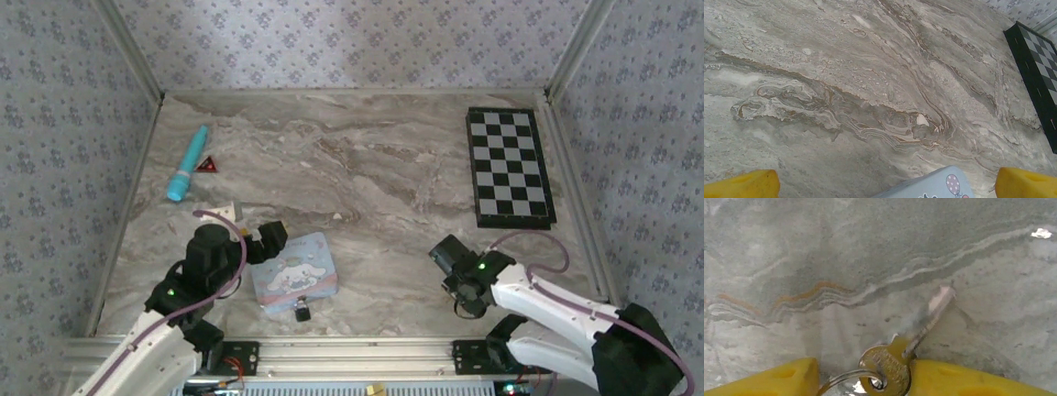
Operator: The gripper needs to line up with the brass key near (889, 373); what side-to-side move does that take?
Robot: right: 0.6 cm
